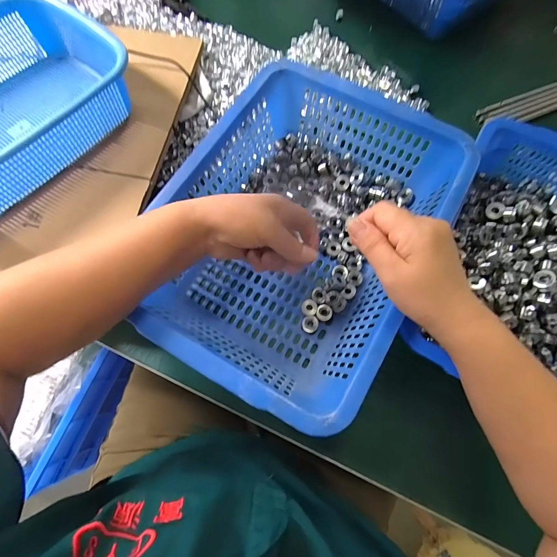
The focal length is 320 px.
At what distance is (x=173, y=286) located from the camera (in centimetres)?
39.9

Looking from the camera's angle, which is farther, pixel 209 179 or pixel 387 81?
pixel 387 81

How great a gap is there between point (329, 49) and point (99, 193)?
0.43m

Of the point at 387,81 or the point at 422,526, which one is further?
the point at 422,526

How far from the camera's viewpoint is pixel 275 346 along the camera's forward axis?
1.279 feet

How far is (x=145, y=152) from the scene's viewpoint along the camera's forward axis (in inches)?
15.89

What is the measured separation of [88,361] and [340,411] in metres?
0.68

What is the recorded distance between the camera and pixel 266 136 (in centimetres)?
42.9

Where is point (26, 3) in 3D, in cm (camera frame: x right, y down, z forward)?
(-30.8, -33.6, 38.7)

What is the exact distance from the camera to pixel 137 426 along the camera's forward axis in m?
0.45

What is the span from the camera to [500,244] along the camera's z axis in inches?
14.21

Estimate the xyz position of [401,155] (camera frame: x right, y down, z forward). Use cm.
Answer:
(15.3, -15.4, 39.6)

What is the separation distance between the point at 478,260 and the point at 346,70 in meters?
0.37

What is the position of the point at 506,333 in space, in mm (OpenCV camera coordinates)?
(177, 43, 246)

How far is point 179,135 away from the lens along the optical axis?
0.46m

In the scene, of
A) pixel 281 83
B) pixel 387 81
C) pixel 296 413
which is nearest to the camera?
pixel 296 413

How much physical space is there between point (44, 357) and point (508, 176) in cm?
55.3

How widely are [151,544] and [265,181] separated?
1.229 ft

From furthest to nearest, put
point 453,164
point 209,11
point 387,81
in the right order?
point 209,11 → point 387,81 → point 453,164

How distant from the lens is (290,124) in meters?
0.44

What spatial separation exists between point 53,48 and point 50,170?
0.21 m

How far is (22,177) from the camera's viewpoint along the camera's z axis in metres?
0.35

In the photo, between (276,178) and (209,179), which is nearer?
(209,179)
